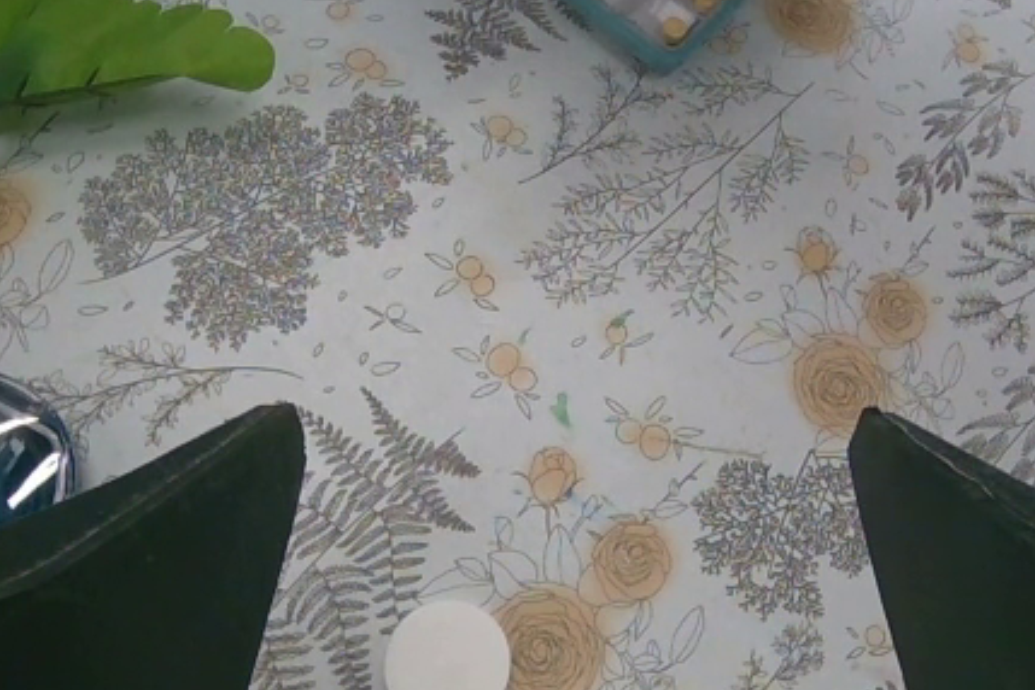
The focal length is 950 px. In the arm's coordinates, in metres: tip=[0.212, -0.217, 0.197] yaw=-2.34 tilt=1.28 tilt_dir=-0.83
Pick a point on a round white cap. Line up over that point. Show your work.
Round white cap: at (447, 657)
Where the gripper would land: (469, 578)
Offset right in the picture ≈ -0.007 m
Offset up in the picture ≈ -0.025 m
Picture right, in the arm's axes = (cos(yaw), sin(yaw)) = (cos(-2.34), sin(-2.34)) = (-0.696, -0.718)
Picture up, in the arm's axes = (-sin(yaw), cos(yaw)) = (0.718, -0.696)
Move = offset right × picture right + offset up × picture up = -0.007 × (-0.696, -0.718) + (-0.025) × (0.718, -0.696) = (-0.013, 0.022) m
Target = tip + move = (0.212, -0.217) + (-0.013, 0.022) = (0.199, -0.195) m
Distance to move = √((-0.013)² + 0.022²) = 0.026 m
Lined up before moving (within 0.02 m)? 0.026 ≥ 0.02, so no
